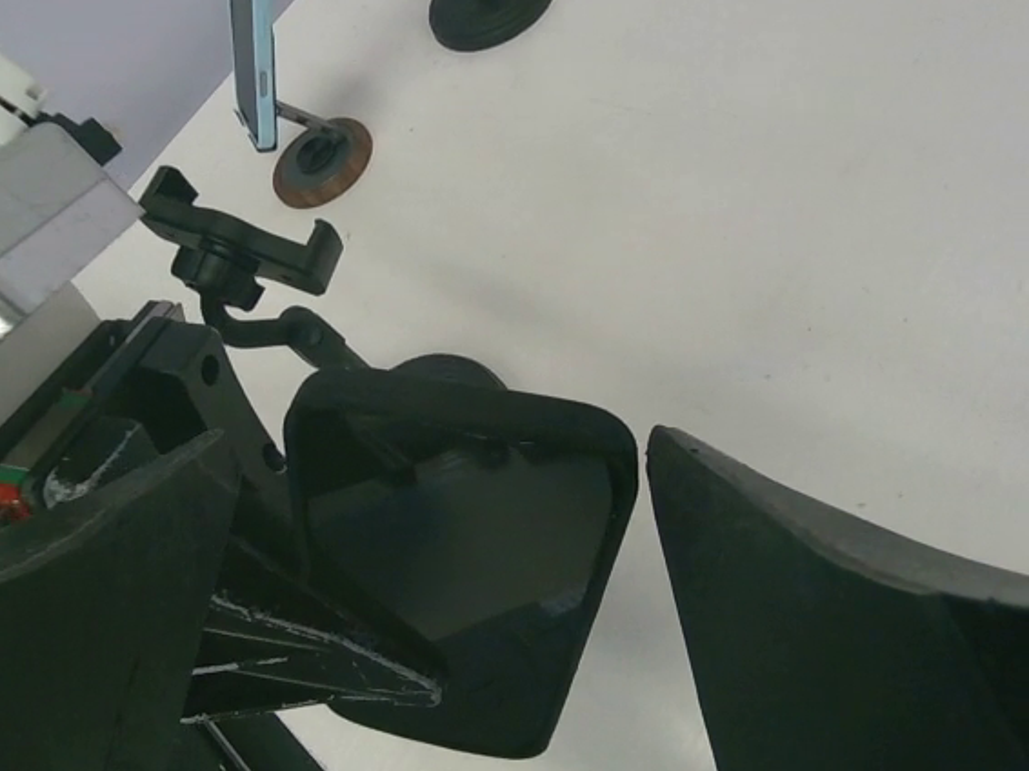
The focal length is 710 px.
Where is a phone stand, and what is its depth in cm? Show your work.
Pixel: (324, 162)
Opposite edges: (320, 204), (324, 120)
Span in the image = √((324 − 320)² + (204 − 120)²) = 84 px
True span ≈ 7.1 cm
Distance from the camera = focal length × true span ÷ span in the image = 710 × 7.1 ÷ 84 = 60.0 cm
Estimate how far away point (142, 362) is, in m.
0.17
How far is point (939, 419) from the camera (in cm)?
33.1
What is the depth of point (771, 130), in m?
0.44
